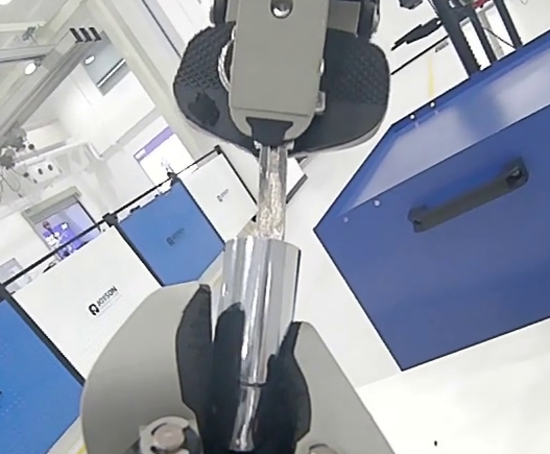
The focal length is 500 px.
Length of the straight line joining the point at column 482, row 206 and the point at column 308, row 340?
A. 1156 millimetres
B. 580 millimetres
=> B
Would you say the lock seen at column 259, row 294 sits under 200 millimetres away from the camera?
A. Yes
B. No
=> A
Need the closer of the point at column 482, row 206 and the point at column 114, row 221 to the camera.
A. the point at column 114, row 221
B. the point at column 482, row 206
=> B
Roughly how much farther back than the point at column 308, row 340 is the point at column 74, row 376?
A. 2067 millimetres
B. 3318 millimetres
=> B
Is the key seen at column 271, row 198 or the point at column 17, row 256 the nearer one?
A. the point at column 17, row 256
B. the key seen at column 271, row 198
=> B
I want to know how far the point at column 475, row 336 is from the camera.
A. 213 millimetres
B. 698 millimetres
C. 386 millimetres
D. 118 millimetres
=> B
